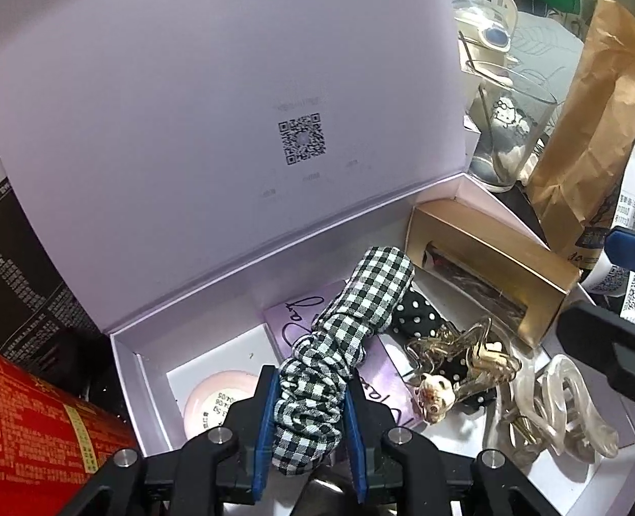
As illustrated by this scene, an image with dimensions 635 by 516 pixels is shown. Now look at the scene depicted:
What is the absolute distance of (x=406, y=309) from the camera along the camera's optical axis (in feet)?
0.51

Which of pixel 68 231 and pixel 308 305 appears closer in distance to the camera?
pixel 68 231

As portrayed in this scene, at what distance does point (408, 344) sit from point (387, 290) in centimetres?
4.3

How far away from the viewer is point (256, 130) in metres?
0.11

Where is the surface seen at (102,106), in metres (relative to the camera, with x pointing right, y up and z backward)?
(-0.070, 0.053, -0.077)

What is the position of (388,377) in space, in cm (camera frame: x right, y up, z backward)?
(3.5, -5.7, -14.1)

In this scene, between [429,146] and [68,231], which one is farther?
[429,146]

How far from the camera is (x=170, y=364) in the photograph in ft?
0.48

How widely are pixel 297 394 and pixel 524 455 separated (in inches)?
5.02

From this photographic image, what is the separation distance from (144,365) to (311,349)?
0.09 m

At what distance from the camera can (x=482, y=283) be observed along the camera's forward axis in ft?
0.49

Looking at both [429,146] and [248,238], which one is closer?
[248,238]

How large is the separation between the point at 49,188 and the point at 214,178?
0.06 meters

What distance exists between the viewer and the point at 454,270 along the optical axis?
163mm

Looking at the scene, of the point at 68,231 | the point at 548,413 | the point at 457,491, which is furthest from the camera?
the point at 548,413

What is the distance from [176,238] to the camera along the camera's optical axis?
11.1cm

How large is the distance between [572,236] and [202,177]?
10.23 inches

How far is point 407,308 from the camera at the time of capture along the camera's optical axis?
154 mm

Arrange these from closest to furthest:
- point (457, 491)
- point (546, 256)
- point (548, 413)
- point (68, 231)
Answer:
point (457, 491) → point (68, 231) → point (548, 413) → point (546, 256)

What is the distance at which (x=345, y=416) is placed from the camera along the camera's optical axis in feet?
0.30

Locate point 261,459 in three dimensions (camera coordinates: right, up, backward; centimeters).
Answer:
(-1.4, -5.1, -6.7)

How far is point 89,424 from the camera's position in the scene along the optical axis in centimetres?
8.9
